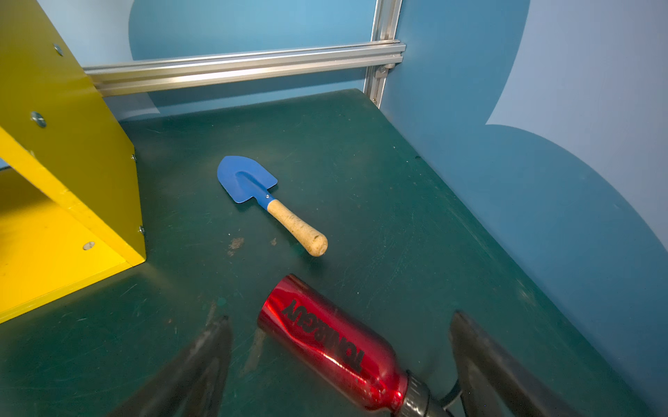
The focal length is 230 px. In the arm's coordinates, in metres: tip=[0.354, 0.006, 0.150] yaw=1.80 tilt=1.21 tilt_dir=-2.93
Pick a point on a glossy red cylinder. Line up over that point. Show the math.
Glossy red cylinder: at (346, 352)
Where the gripper would land: (326, 367)
Gap right in the image ≈ 0.014 m
Gap up in the image ≈ 0.008 m
Image right, in the arm's axes = (cos(yaw), sin(yaw)) = (cos(1.80), sin(1.80)) = (-0.227, 0.974)
Image up, in the arm's axes = (-sin(yaw), cos(yaw)) = (-0.974, -0.227)
Move = gap right × image right + gap up × image up = 0.014 × (-0.227, 0.974) + 0.008 × (-0.974, -0.227) = (-0.011, 0.012) m
Target = tip + move = (0.354, 0.006) + (-0.011, 0.012) = (0.343, 0.018) m
Length of the move = √((-0.011)² + 0.012²) = 0.016 m
Lined up before the move (within 0.02 m)? 0.016 < 0.02, so yes
